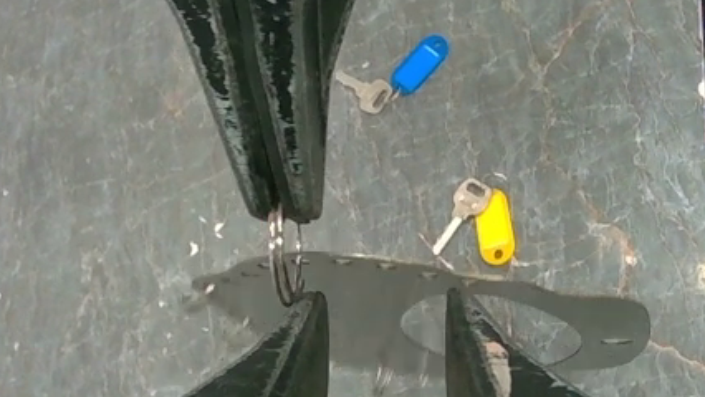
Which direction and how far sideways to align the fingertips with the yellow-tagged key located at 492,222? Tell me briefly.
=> Looks like 6.3 centimeters right.
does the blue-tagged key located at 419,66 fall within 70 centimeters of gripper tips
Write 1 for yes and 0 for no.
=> 1
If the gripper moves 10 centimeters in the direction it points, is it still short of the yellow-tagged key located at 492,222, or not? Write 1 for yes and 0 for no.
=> 1
